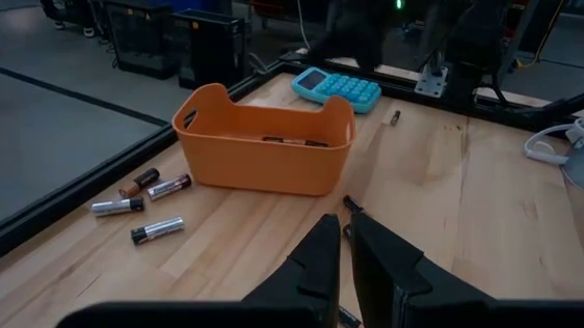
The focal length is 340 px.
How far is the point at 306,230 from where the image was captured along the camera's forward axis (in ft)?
1.182

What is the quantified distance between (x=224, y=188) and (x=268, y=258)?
12.0 centimetres

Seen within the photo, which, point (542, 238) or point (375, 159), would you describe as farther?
point (375, 159)

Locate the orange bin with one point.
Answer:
[286, 140]

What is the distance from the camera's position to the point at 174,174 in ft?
1.405

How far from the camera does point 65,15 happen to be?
3515mm

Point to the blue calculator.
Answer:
(335,87)

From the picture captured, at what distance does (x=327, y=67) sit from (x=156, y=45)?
7.401 feet

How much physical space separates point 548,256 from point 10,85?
128.84 inches

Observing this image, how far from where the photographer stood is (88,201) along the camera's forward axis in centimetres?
38.2

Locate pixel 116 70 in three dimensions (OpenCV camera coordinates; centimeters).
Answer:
(-145.7, -78.5, 288.6)

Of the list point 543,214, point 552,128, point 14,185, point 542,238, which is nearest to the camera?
point 542,238

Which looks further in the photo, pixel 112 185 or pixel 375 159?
pixel 375 159

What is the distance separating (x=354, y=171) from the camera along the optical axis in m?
0.452

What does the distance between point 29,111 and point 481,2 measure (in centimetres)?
263.8

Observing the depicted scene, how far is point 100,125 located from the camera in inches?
84.59

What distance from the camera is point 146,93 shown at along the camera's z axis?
8.326ft

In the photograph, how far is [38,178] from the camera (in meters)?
1.711

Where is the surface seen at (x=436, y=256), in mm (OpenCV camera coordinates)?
(150, 96, 337)
